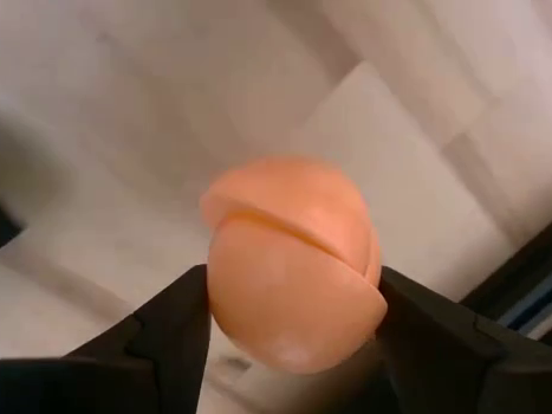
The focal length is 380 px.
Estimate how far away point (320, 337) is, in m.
0.083
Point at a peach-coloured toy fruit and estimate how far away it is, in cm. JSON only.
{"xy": [292, 278], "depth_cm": 8.0}
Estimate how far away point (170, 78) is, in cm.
12.7
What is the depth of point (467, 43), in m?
0.137
